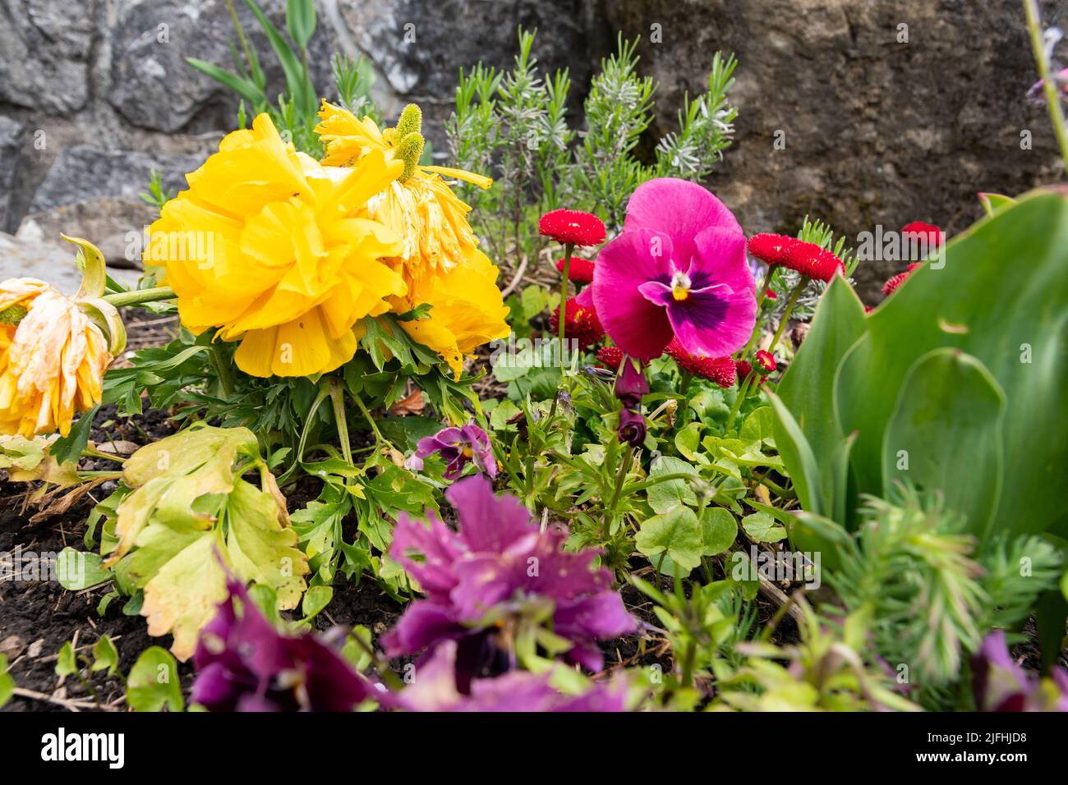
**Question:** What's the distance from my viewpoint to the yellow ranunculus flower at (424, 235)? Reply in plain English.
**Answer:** It's about 0.378 meters away.

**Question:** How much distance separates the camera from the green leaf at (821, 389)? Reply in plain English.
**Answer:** The green leaf at (821, 389) sits about 0.336 meters away.

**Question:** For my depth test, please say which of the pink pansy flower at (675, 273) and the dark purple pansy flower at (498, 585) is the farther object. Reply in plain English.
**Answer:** The pink pansy flower is farther.

